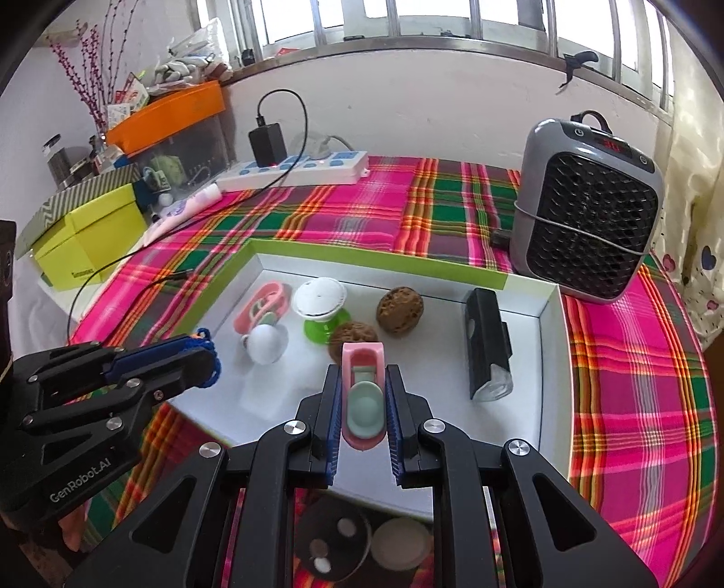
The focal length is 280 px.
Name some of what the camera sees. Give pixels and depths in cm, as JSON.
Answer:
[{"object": "pale green insert", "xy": [363, 398], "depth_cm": 10.2}, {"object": "white-and-green stand", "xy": [322, 305], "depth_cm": 16.3}, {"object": "grey heater", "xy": [588, 213], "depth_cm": 13.0}, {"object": "black box", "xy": [489, 346], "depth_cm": 13.7}, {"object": "white ball", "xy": [266, 344], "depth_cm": 16.5}]

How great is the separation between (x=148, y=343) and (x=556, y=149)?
353mm

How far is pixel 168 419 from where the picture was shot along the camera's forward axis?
15.2 cm

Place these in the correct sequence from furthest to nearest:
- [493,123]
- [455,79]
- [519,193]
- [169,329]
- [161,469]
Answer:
[493,123], [455,79], [169,329], [519,193], [161,469]

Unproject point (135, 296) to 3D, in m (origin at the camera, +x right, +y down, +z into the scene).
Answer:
(-0.271, -0.009, 0.255)

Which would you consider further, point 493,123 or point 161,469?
point 493,123

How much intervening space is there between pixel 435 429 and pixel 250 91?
64.6 centimetres

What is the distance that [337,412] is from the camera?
9.0 centimetres

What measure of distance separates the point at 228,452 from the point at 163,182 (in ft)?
1.894

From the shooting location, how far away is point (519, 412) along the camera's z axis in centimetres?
13.4

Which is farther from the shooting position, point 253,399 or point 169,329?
point 169,329

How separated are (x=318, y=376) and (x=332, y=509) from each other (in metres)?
0.084

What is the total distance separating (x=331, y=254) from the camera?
0.202 meters

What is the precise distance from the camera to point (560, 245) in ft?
0.511

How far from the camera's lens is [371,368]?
0.115 meters

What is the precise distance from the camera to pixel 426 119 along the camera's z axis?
0.404 m

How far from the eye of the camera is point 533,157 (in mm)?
139

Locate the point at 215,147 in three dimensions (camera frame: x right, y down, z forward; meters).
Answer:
(-0.312, -0.337, 0.473)
